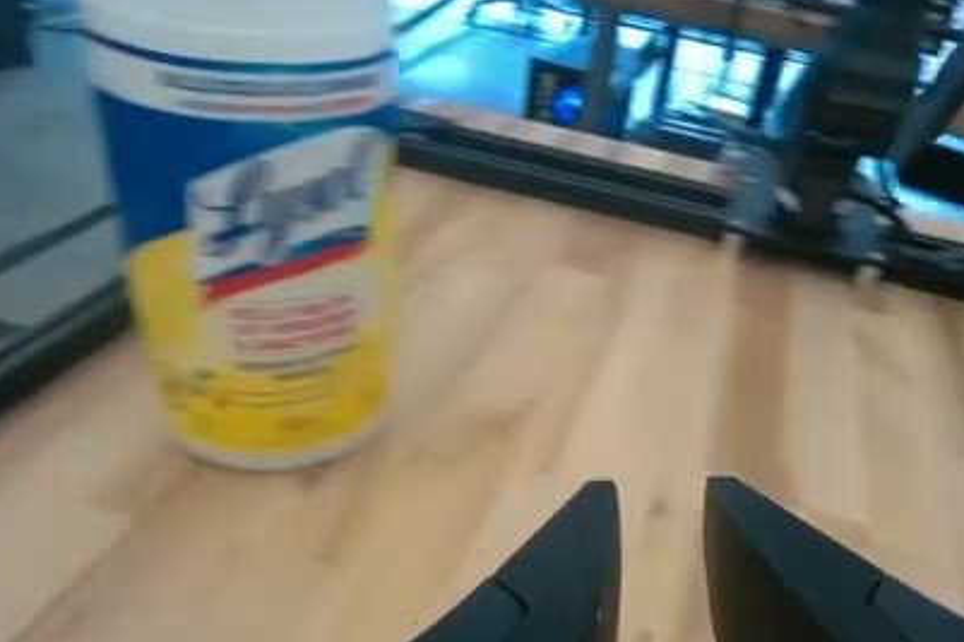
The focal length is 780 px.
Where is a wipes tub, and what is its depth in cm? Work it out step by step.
Pixel: (258, 222)
Edge pixels: (116, 201), (385, 201)
Size in pixels = 385 − 116 = 269 px
True size ≈ 9.7 cm
Distance from the camera = focal length × true size / size in pixels = 780 × 9.7 / 269 = 28.1 cm
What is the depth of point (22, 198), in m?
2.315
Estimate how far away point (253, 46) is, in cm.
24.9
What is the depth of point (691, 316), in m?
0.526
